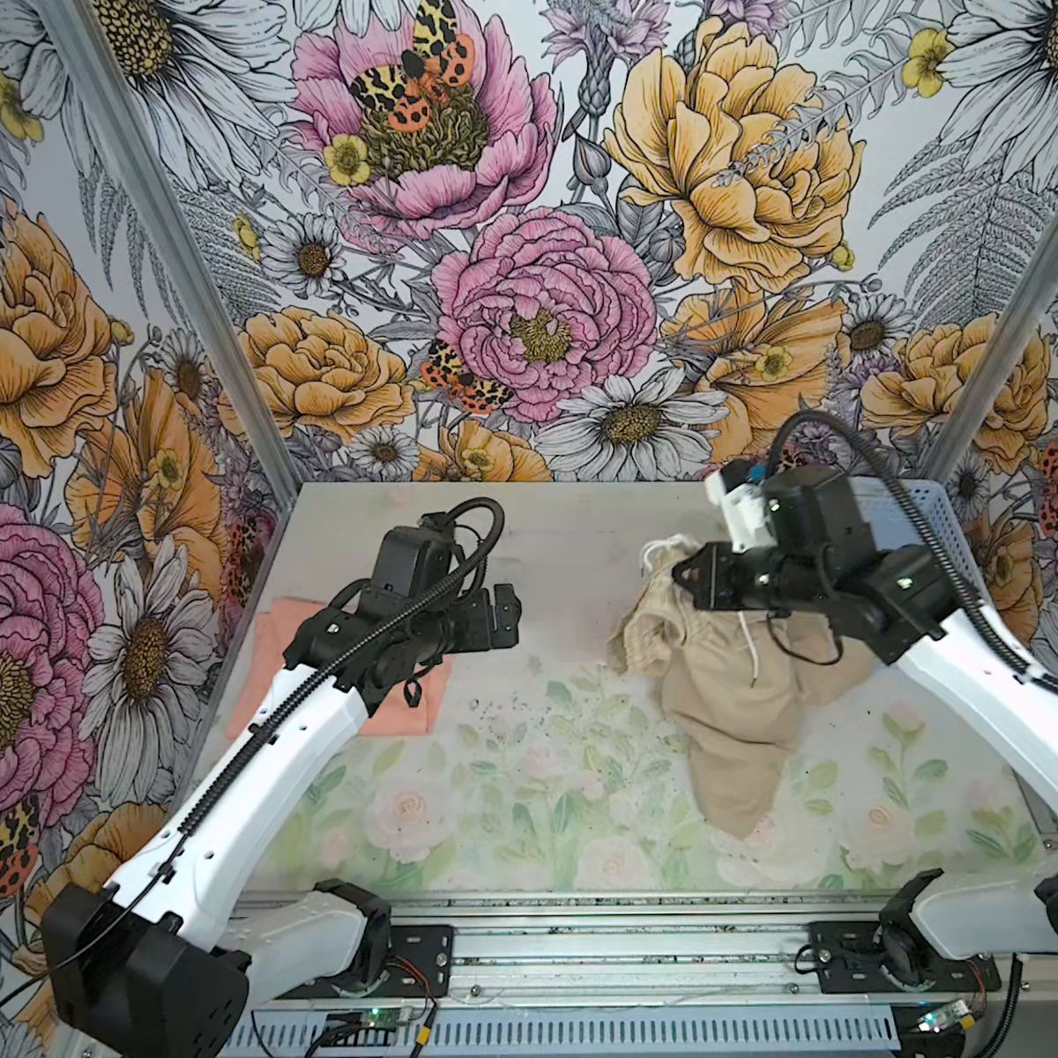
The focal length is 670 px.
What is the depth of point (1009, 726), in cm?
45.2
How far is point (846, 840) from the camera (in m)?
0.846
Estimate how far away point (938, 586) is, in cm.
48.8
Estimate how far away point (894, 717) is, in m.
0.951
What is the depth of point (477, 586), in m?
0.638
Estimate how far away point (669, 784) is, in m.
0.889
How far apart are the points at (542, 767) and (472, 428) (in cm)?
59.2
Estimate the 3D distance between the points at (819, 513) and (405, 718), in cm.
63.5
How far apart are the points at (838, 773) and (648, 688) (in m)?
0.278
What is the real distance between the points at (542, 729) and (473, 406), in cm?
55.0
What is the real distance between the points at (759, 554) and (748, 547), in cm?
2.9
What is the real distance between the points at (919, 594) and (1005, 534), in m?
0.729
